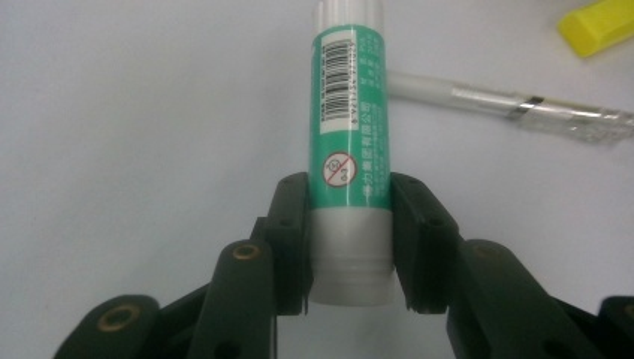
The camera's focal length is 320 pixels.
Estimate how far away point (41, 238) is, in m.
0.131
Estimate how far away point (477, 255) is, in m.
0.067
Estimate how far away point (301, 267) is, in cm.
7.2
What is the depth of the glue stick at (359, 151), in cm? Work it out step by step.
Physical size ≈ 2.1 cm
Edges: (309, 153), (388, 151)
Size in the image = sqrt((388 - 309)^2 + (153 - 151)^2) = 79 px
Distance from the camera = focal length * physical size / size in the image = 320 * 2.1 / 79 = 8.5 cm
